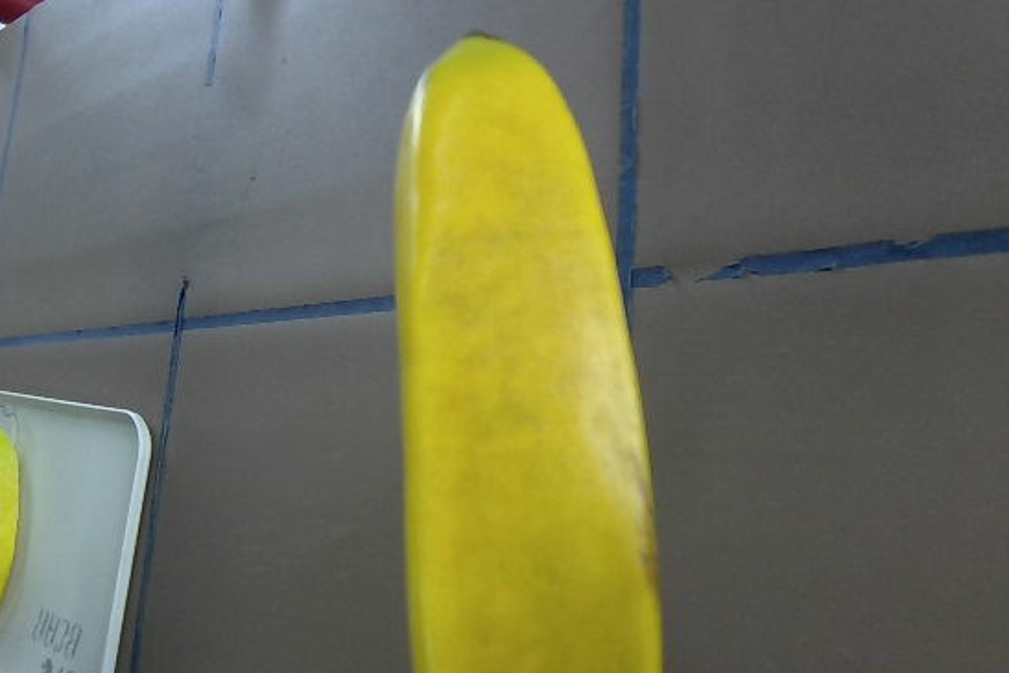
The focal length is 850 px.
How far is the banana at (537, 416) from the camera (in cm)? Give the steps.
Real span: about 3.3 cm
Edges: (404, 422), (640, 412)
Apparent span = sqrt((640 - 404)^2 + (422 - 412)^2) = 236 px
Depth = focal length * real span / apparent span = 850 * 3.3 / 236 = 11.9 cm
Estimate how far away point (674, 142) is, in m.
0.426
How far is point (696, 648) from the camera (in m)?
0.375
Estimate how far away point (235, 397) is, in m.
0.620
